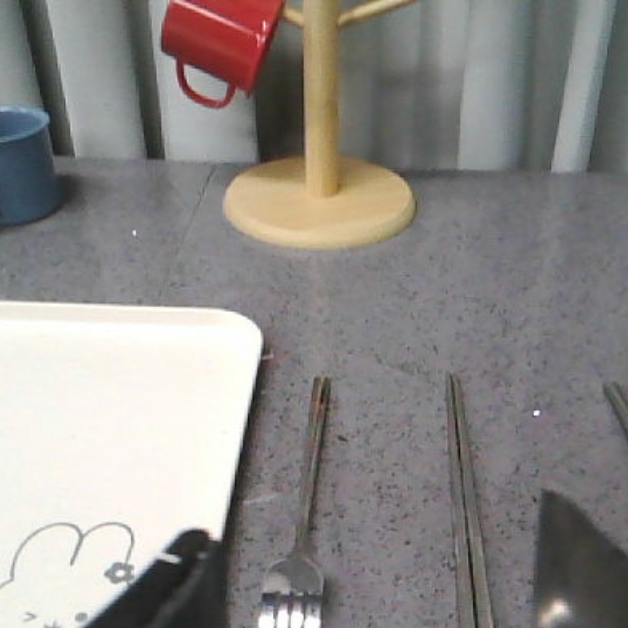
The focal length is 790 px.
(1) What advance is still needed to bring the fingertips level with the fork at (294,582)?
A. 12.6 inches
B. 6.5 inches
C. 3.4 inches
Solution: B
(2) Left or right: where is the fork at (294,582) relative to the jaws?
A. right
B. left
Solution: B
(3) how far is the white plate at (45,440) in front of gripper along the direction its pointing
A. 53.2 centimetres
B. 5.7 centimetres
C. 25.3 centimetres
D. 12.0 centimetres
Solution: C
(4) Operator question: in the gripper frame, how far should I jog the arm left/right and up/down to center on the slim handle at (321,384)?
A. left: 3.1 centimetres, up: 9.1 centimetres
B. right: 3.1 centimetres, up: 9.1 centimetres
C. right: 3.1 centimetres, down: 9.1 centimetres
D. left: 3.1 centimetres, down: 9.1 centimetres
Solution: D
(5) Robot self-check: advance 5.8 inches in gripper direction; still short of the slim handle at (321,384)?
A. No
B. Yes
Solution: B
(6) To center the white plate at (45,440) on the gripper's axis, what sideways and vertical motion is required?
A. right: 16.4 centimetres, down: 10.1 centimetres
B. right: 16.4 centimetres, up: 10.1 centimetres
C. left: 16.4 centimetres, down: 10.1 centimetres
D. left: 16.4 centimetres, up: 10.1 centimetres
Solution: C
